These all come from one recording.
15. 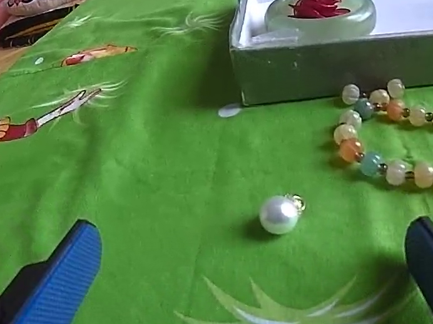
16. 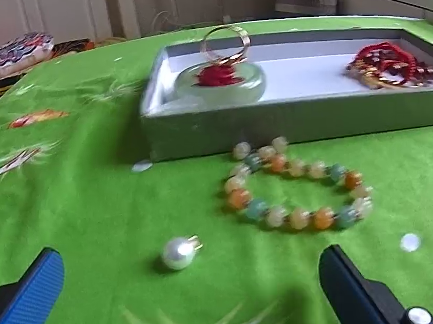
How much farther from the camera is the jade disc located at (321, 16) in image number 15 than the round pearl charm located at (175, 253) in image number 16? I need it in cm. 11.0 cm.
